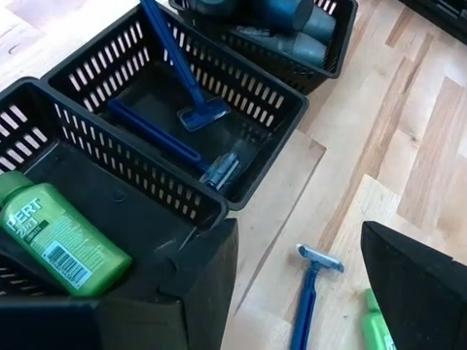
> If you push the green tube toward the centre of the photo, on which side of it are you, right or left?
left
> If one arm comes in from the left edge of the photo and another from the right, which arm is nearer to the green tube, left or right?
left
